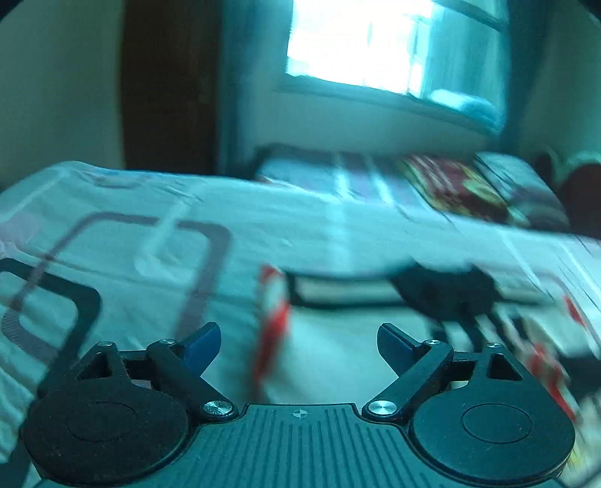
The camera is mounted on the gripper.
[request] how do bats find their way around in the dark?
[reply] Most bats use echolocation, making calls and listening for the echoes.
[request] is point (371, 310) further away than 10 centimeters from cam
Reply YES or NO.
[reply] YES
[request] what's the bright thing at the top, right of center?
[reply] It's a window with daylight coming through.
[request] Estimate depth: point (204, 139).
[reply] Approximately 172.3 centimeters
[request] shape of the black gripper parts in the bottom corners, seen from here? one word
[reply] Round
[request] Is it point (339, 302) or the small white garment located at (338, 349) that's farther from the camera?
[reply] Point (339, 302)
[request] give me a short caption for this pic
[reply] Gripper over a garment on a bed
